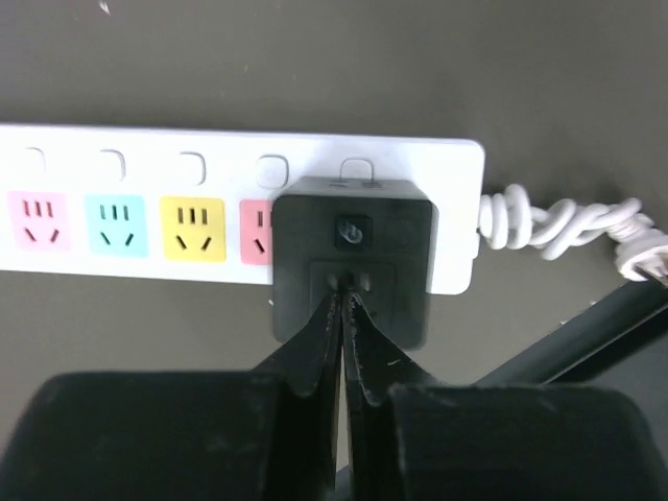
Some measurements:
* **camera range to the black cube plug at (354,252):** 14.6 cm
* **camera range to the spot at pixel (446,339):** 24.9 cm
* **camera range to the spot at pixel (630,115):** 21.1 cm
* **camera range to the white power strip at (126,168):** 20.4 cm
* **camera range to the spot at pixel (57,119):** 23.0 cm
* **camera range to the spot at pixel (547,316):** 24.1 cm
